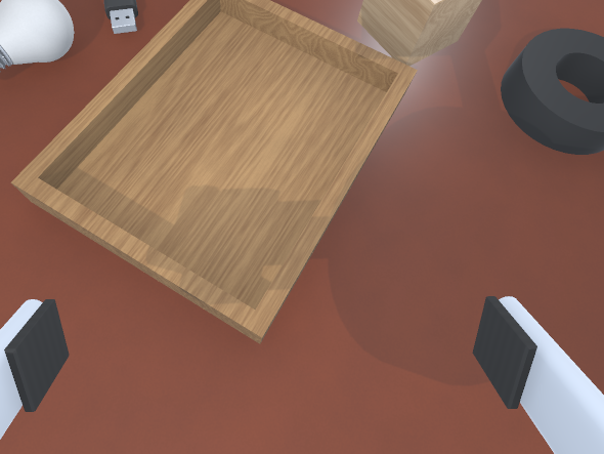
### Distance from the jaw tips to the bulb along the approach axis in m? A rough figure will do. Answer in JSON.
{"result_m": 0.12}

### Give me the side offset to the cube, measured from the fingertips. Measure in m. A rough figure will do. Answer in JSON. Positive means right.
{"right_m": 0.07}

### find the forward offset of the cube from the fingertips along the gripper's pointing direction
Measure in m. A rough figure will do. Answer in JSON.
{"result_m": 0.14}

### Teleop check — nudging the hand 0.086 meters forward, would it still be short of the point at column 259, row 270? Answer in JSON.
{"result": false}

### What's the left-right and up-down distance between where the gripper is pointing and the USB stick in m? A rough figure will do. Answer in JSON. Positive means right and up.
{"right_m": -0.08, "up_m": 0.08}

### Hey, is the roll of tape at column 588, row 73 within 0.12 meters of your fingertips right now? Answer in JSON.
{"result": false}

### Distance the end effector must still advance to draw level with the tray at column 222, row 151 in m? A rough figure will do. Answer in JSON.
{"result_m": 0.11}

